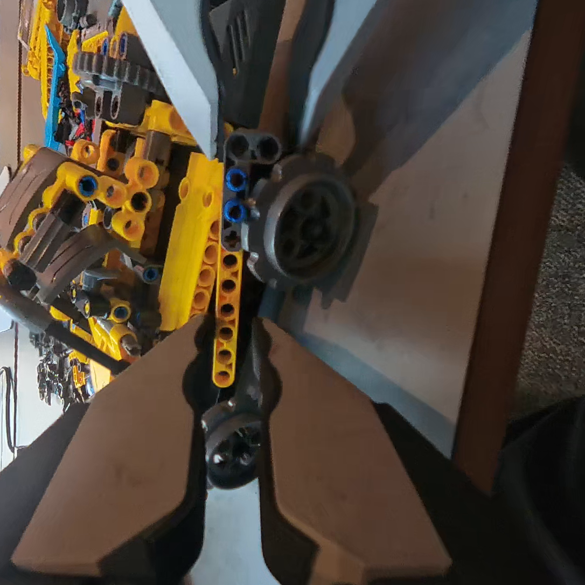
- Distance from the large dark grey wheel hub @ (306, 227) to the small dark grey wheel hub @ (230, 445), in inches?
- ~3.0 inches.
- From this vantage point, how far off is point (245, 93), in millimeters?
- ~143 millimeters.
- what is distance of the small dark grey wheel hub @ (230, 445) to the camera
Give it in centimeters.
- ~14.1 centimeters.
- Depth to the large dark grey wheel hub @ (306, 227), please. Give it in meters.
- ~0.137 meters.
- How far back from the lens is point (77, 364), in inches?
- ~12.9 inches.
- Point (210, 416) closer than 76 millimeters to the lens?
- No.
